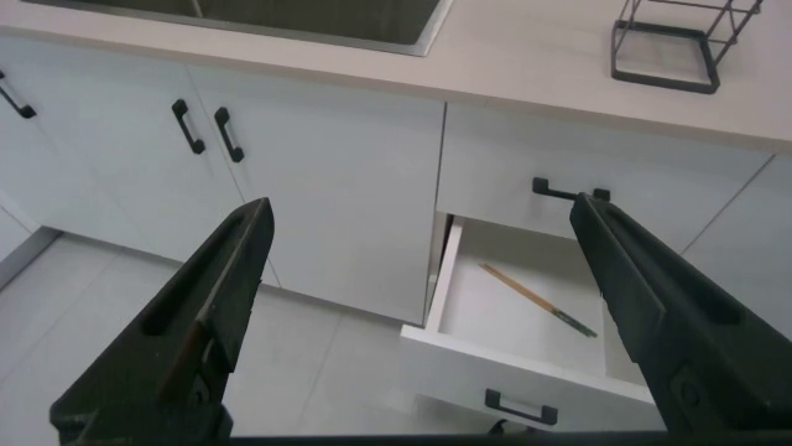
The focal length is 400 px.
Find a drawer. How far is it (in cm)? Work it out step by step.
Pixel: (672, 179)
Endpoints: (442, 159), (725, 204)
Span in pixels = sqrt((725 - 442)**2 + (204 - 159)**2) = 287 px
Real span ~ 38.7 cm
Distance from the camera = focal length * real span / span in pixels = 400 * 38.7 / 287 = 53.9 cm
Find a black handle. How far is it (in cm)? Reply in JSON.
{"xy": [220, 117], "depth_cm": 61.8}
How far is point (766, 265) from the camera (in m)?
0.607
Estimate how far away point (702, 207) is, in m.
0.551
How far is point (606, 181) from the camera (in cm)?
55.7
